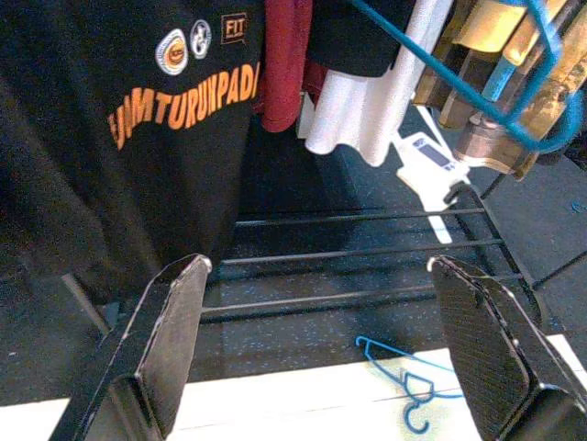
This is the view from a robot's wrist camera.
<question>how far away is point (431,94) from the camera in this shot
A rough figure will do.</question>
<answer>54 centimeters</answer>
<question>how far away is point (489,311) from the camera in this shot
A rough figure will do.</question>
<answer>8 centimeters</answer>
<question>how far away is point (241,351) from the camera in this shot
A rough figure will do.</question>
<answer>77 centimeters</answer>
